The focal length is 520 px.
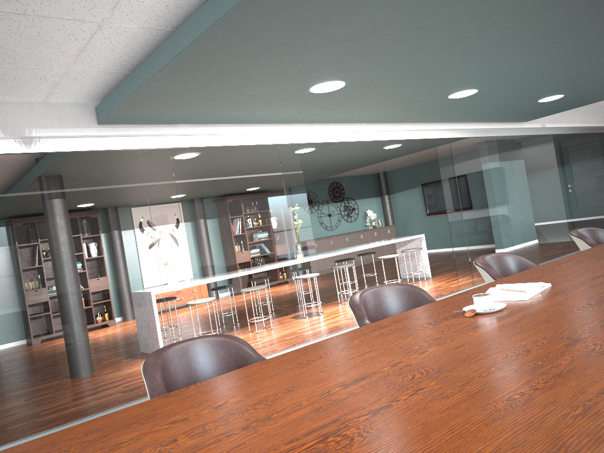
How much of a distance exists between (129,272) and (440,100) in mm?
3040

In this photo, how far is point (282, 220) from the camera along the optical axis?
462 cm

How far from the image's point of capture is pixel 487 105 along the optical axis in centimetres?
535

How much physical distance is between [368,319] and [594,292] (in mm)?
871

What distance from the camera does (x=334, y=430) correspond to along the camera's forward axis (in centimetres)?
99

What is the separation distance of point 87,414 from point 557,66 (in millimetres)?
4329

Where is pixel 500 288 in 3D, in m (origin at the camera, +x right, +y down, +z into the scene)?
(0.77, 0.24, 2.04)

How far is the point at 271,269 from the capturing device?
4489 millimetres

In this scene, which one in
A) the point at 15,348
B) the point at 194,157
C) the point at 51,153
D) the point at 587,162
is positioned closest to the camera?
the point at 15,348

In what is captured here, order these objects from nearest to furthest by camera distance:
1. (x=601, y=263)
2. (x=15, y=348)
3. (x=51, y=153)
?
(x=601, y=263)
(x=15, y=348)
(x=51, y=153)

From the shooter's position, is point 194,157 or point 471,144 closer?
point 194,157

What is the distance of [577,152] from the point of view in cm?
823

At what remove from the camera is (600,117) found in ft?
28.4

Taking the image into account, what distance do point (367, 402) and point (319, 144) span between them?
5128mm

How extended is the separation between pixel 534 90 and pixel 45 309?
15.0ft

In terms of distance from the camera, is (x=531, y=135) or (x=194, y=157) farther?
(x=531, y=135)

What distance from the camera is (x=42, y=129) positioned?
3.41 metres

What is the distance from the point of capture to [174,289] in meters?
3.94

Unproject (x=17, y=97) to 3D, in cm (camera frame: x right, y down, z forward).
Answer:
(-177, -80, 326)

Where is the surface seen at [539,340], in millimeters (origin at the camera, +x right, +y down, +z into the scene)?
(618, 296, 1362)

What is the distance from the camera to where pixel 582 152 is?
833 cm

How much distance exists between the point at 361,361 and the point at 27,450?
834 mm

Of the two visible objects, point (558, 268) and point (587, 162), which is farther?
point (587, 162)
